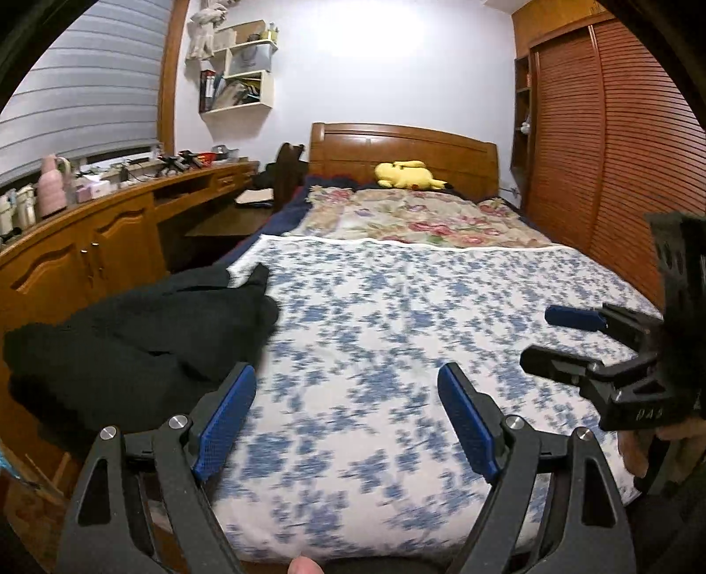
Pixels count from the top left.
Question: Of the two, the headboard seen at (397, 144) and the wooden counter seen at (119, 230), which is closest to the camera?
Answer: The wooden counter sits closer.

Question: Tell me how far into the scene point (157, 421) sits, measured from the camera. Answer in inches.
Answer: Depth: 6.6 inches.

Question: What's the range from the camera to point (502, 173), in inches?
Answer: Maybe 71.9 inches.

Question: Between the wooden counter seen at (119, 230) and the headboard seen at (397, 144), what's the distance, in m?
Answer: That's roughly 1.800 metres.

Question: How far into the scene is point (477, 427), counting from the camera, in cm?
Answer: Its depth is about 7.7 centimetres.

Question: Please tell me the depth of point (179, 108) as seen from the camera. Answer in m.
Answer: About 1.297 metres.

